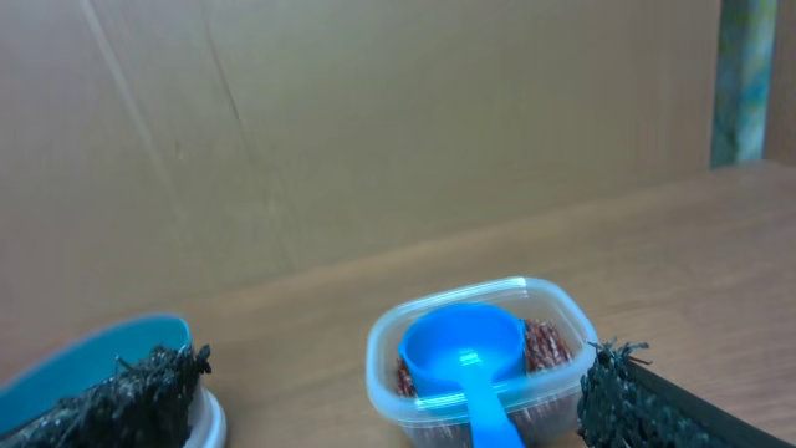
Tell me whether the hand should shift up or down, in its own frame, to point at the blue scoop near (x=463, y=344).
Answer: down
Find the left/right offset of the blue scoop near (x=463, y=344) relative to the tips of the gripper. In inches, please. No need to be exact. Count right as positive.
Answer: +2
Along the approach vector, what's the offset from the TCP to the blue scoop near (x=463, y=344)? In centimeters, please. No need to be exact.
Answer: 19
